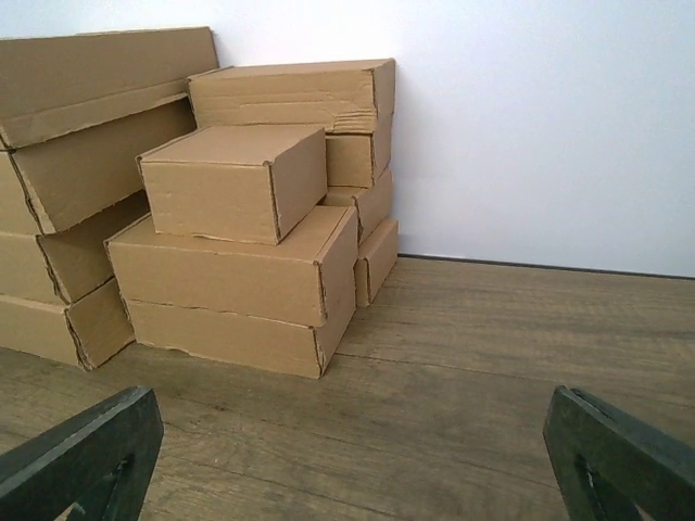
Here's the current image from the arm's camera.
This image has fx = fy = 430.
nearer the camera, pixel (327, 337) or pixel (324, 447) = pixel (324, 447)
camera-to-pixel (254, 434) distance (millimetres) = 293
depth gap pixel (118, 135) vs pixel (420, 436) (millimetres) = 60
pixel (286, 462) distance from lens (millimetres) = 273
pixel (327, 337) distance from pixel (324, 447) (millimetres) = 83
